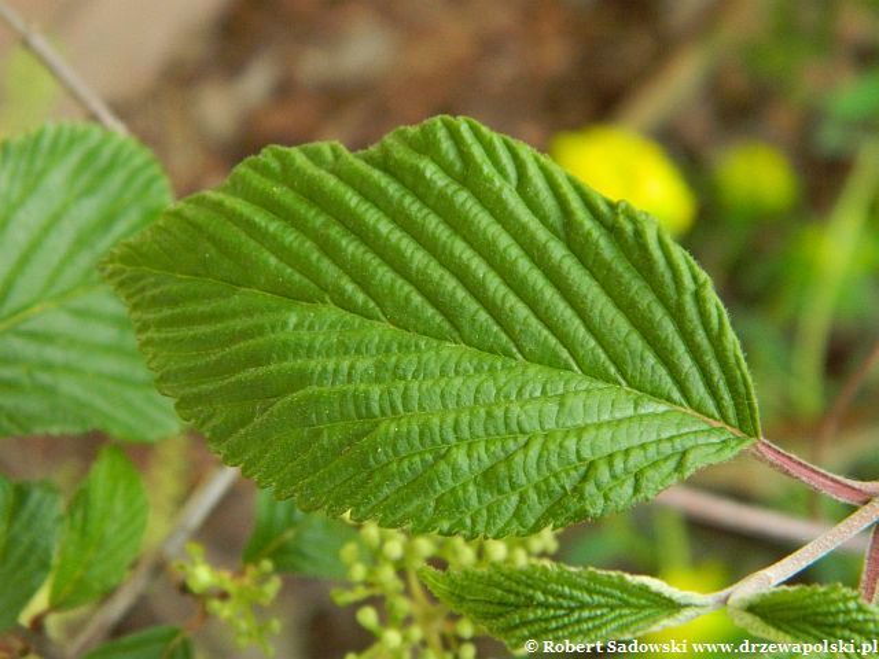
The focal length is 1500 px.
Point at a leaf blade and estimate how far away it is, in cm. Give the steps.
Location: (436, 338)
Edges: (111, 272), (754, 404)
Span in the image = sqrt((754 - 111)^2 + (404 - 272)^2) = 656 px
True span: about 7.2 cm
Distance from the camera = focal length * true span / span in the image = 1500 * 7.2 / 656 = 16.5 cm
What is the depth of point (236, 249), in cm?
16.7
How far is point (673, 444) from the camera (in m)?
0.17
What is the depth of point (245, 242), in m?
0.17
